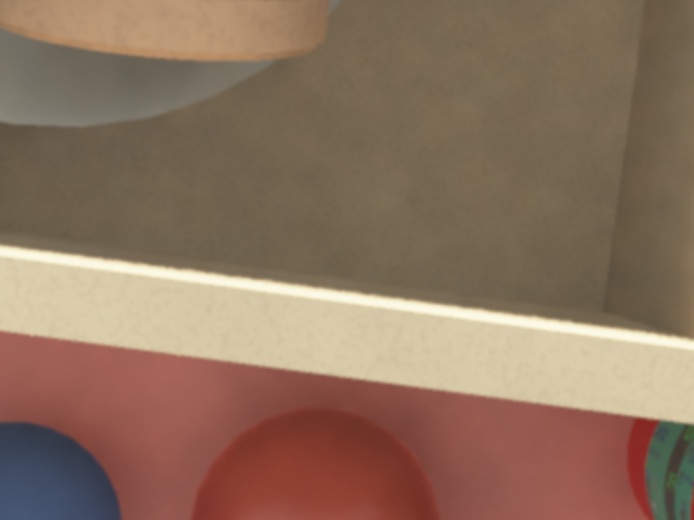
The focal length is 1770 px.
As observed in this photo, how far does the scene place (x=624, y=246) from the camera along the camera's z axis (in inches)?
19.58

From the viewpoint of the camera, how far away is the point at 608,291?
52.0 centimetres

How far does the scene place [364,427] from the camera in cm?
49.1

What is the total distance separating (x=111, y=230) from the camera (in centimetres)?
53.1

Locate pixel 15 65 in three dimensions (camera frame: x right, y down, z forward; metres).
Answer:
(-0.078, -0.045, 0.419)

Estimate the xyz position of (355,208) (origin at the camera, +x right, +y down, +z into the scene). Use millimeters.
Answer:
(2, -15, 529)

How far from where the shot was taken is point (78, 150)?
531 mm

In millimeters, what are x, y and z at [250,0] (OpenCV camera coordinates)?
(-20, -53, 365)

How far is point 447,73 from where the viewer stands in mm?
528

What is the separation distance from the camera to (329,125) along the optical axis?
529 millimetres

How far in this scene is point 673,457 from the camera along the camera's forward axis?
45.1 cm

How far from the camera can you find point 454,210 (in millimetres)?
529

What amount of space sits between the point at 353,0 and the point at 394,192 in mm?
58
